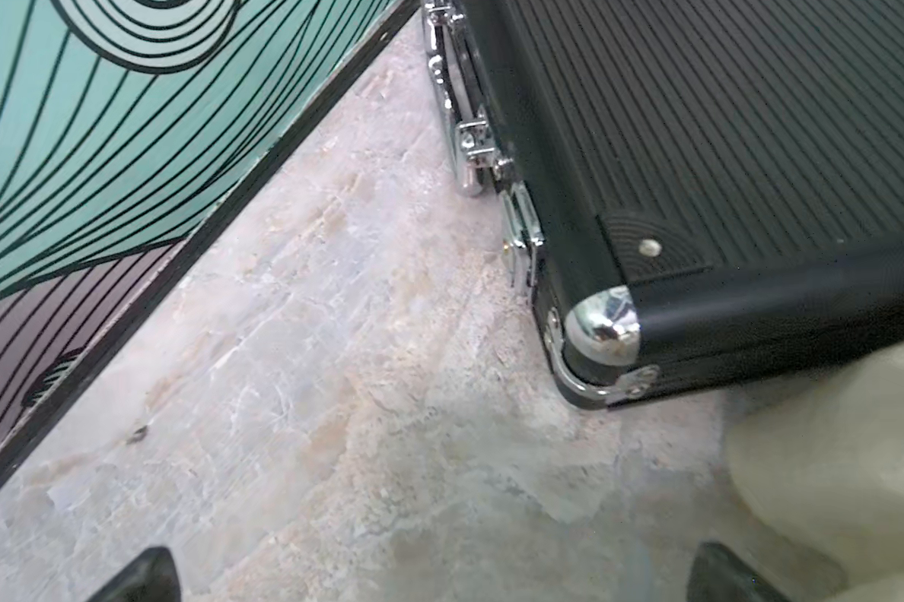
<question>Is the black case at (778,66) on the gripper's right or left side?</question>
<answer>Right</answer>
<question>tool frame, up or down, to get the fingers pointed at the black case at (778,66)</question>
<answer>Up</answer>
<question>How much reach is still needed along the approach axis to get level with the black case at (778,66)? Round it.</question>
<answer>13 cm</answer>
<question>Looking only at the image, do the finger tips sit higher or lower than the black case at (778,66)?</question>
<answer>Lower</answer>
